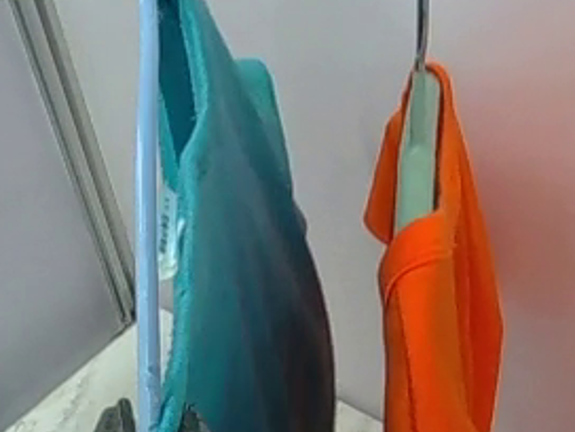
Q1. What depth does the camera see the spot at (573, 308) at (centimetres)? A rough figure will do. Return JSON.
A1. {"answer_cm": 56}

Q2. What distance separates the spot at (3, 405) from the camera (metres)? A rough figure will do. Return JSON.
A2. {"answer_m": 0.90}

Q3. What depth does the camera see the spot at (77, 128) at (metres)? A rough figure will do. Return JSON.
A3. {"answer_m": 0.85}

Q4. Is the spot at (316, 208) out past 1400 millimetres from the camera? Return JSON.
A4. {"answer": false}

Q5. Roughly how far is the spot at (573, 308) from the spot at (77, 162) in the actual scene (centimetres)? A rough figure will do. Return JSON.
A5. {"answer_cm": 52}

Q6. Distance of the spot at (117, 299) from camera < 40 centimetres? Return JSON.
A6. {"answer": false}

